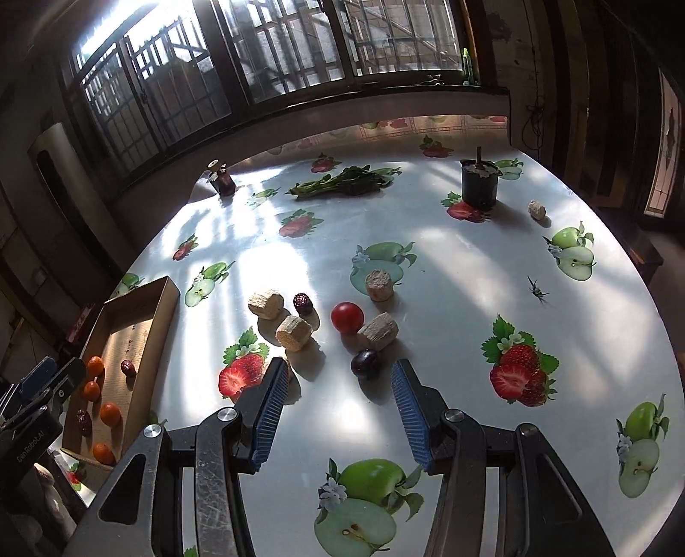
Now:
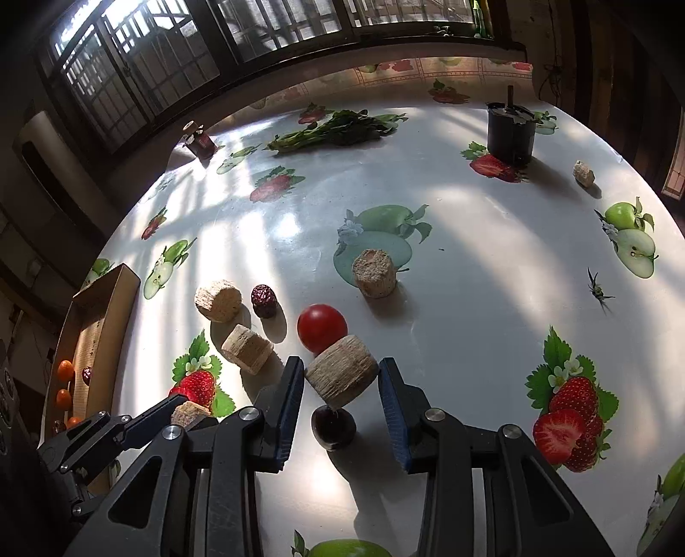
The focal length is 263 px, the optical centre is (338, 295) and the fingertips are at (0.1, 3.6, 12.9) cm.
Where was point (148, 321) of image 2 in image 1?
[193, 323]
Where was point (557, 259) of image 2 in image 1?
[506, 272]
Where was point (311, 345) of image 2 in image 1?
[340, 327]
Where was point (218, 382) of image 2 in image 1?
[267, 361]
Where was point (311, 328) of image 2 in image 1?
[341, 316]
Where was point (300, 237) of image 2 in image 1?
[324, 263]
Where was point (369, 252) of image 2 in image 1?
[375, 271]
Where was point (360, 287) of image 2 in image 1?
[370, 293]
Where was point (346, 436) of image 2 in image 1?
[375, 371]
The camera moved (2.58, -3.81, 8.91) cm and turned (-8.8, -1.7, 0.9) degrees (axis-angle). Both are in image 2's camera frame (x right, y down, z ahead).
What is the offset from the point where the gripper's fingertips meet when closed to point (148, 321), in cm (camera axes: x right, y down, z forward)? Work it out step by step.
In image 1: (193, 323)
Lens distortion: too large to triangulate
Depth by eye ≈ 23.7 cm
Right of the camera ≈ -21.2 cm
Down from the camera ≈ 2.9 cm
Offset = (right, down, depth) − fingertips = (-21.2, 2.9, 23.7) − (0.1, 3.6, 12.9) = (-21.3, -0.7, 10.8) cm
Would the fingertips close on that exact spot? no
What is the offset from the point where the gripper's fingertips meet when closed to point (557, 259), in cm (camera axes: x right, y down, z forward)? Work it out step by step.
In image 1: (506, 272)
Lens distortion: too large to triangulate
Depth by eye ≈ 15.0 cm
Right of the camera ≈ 17.0 cm
Down from the camera ≈ -2.8 cm
Offset = (right, down, depth) − fingertips = (17.0, -2.8, 15.0) − (0.1, 3.6, 12.9) = (16.9, -6.4, 2.1) cm
Would the fingertips close on that exact spot? no
